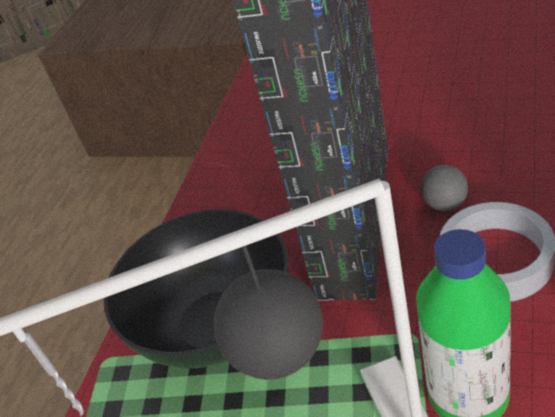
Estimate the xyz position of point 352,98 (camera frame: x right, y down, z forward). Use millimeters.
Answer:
(56, -82, 539)

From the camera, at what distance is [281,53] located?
46.3cm

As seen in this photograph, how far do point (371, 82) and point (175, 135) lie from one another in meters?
1.349

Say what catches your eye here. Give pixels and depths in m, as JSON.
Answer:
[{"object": "bowl", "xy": [186, 291], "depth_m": 0.666}]

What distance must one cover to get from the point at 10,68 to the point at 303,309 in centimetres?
254.8

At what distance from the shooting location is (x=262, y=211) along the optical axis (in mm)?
735

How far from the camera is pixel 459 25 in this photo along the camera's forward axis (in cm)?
91.2

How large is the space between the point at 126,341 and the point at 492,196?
36.3 cm

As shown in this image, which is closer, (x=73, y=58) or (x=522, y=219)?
(x=522, y=219)

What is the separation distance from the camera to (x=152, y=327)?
0.632 metres

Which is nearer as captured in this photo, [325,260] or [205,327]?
[325,260]

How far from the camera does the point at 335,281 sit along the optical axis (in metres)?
0.613

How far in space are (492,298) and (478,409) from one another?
0.103 metres

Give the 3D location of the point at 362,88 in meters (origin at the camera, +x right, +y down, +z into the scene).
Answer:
(0.070, -0.099, 0.591)

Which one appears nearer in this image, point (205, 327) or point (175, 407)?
point (175, 407)

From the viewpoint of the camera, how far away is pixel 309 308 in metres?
0.358

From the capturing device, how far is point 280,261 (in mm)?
618

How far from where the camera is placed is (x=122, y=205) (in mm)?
1908
